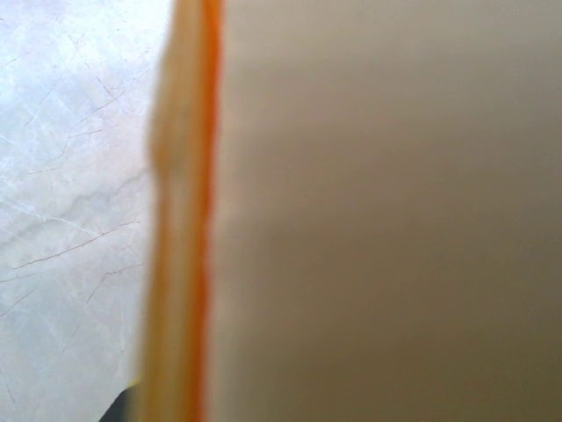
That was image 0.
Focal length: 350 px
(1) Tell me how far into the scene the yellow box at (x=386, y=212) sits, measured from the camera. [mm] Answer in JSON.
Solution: {"answer_mm": 118}
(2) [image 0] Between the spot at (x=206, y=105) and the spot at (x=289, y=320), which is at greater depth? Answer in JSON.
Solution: {"answer": "spot at (x=206, y=105)"}
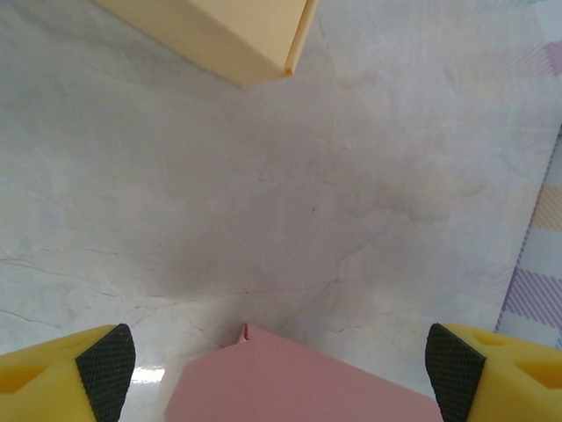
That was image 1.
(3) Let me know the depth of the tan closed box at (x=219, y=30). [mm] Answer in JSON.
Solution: {"answer_mm": 157}
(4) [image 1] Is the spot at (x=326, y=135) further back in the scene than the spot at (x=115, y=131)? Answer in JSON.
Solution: {"answer": true}
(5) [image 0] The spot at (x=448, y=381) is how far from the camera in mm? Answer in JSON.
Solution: {"answer_mm": 101}
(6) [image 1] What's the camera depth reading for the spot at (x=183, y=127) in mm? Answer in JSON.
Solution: {"answer_mm": 194}
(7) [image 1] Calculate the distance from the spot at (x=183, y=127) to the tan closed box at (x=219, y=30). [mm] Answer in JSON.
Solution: {"answer_mm": 58}
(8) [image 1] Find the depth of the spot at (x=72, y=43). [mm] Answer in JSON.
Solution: {"answer_mm": 155}
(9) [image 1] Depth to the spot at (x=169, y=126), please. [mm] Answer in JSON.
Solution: {"answer_mm": 189}
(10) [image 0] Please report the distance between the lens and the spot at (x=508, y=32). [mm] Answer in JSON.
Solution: {"answer_mm": 144}
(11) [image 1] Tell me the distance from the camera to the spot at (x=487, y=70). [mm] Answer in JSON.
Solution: {"answer_mm": 411}
